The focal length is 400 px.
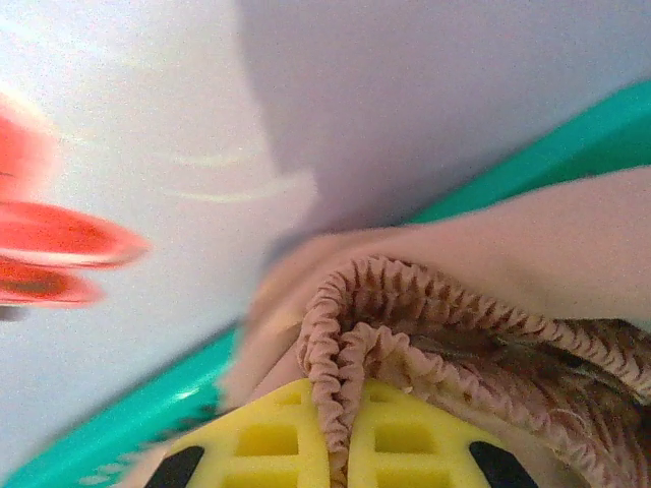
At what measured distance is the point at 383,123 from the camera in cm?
12.1

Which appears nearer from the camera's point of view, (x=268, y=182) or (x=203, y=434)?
(x=203, y=434)

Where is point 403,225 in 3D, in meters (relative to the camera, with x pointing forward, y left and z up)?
(0.154, -0.029, 0.008)

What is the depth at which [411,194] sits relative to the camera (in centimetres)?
14.9

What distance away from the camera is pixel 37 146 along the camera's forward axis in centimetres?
9.2

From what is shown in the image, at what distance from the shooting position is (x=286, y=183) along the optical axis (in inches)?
4.93

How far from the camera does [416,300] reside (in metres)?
0.10

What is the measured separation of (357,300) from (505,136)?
89 millimetres

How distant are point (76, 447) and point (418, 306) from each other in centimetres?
16.1

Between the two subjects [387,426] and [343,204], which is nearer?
[387,426]

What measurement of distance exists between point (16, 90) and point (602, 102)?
0.595 ft

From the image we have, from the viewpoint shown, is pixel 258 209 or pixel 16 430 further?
pixel 16 430

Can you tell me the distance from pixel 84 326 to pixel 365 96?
4.88 inches

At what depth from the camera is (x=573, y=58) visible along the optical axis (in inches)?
5.03

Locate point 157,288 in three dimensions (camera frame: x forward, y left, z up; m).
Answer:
(0.138, 0.060, -0.015)

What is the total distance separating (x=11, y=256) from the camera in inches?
4.35

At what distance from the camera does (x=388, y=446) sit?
0.07 m

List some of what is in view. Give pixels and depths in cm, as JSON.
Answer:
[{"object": "wall", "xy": [407, 81], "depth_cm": 11.4}]
